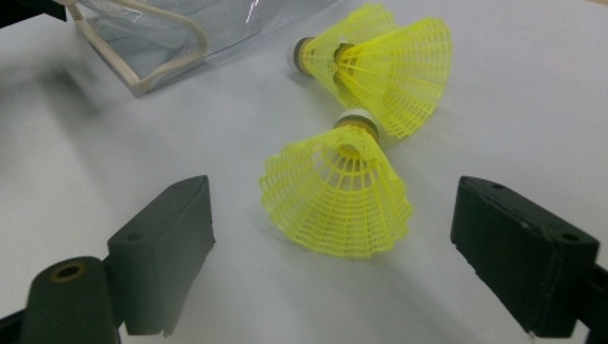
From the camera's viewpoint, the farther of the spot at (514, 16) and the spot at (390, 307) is the spot at (514, 16).
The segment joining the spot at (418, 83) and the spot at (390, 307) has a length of 14 centimeters.
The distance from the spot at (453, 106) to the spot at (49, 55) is 39 centimeters.
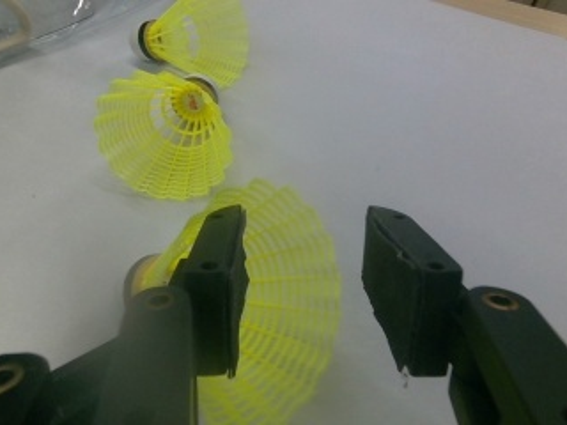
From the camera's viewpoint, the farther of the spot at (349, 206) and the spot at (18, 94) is the spot at (18, 94).
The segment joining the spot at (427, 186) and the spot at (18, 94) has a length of 27 centimeters.
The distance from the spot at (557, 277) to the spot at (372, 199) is 9 centimeters.
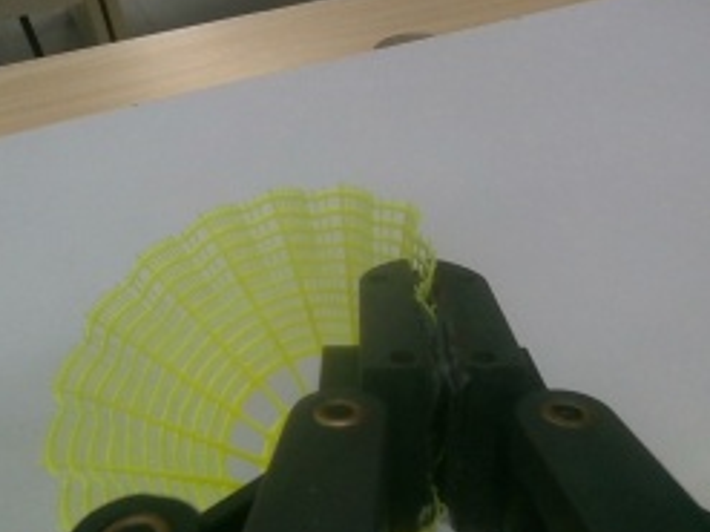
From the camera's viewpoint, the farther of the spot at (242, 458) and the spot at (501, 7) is the spot at (501, 7).
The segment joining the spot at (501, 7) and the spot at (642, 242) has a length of 22 centimeters.
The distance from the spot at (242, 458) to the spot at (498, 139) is 17 centimeters.
